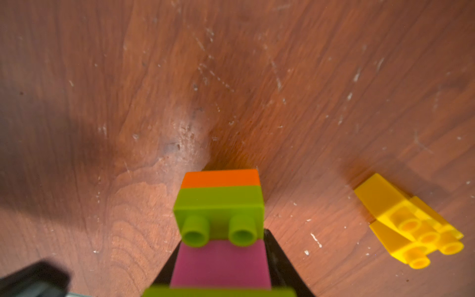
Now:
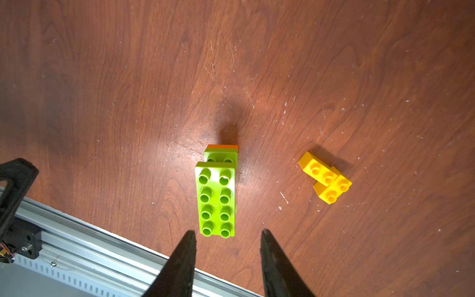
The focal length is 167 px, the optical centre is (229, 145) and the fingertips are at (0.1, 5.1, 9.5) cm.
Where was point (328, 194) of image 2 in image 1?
[414, 256]
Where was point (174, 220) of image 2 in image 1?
[136, 270]
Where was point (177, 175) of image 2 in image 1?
[127, 215]
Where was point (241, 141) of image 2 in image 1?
[246, 157]
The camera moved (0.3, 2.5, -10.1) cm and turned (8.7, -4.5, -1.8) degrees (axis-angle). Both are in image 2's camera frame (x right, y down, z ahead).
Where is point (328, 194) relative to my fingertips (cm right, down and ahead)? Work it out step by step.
In image 1: (414, 256)
Lens distortion: small
Without the rotation = (414, 256) rotated by (-8.7, 4.5, 1.8) degrees = (471, 320)
Disparity in x = 471 - 328 = 143 px
Pixels from centre = 471 - 229 = 242 px
Depth = (focal length × move right - pixels from centre × move ahead) / disparity = (167 × 0.3 - 242 × (-10.1)) / 143 = (50.1 - (-2444.2)) / 143 = 2494.3 / 143 = 17.4 cm
Right of the camera ≈ 10.4 cm
Down from the camera ≈ 4.8 cm
Offset = (right, down, depth) - fingertips = (10.4, 4.8, 17.4) - (0.1, 5.1, 9.5) = (10.3, -0.3, 7.9) cm
Is that point where the fingertips would close? no
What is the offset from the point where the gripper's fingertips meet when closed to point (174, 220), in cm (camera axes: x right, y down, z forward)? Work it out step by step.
In image 1: (136, 270)
Lens distortion: small
Without the rotation = (136, 270) rotated by (-8.7, 4.5, 1.8) degrees = (137, 305)
Disparity in y = 305 - 220 = 85 px
Pixels from centre = 305 - 145 = 160 px
Depth = (focal length × move down - pixels from centre × move ahead) / disparity = (167 × 2.5 - 160 × (-10.1)) / 85 = (417.5 - (-1616)) / 85 = 2033.5 / 85 = 23.9 cm
Right of the camera ≈ -7.9 cm
Down from the camera ≈ 10.1 cm
Offset = (right, down, depth) - fingertips = (-7.9, 10.1, 23.9) - (0.1, 5.1, 9.5) = (-8.0, 5.0, 14.4) cm
Is that point where the fingertips would close? no
